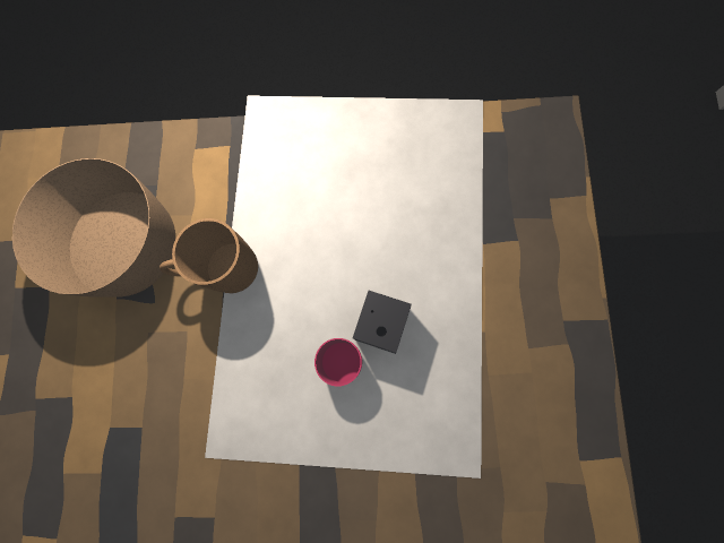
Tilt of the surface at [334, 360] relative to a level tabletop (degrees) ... 0 degrees
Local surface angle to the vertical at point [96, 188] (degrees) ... 8 degrees
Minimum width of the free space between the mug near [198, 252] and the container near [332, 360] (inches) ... 6in
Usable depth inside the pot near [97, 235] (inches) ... 4in
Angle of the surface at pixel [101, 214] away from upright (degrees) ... 90 degrees
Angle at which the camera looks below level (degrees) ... 78 degrees
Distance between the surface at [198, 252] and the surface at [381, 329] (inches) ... 12in
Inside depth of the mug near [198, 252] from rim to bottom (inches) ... 4in
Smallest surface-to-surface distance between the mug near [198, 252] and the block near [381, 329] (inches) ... 7in
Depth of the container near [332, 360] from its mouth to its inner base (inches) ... 2in
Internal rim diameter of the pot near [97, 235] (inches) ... 8in
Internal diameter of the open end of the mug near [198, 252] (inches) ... 3in
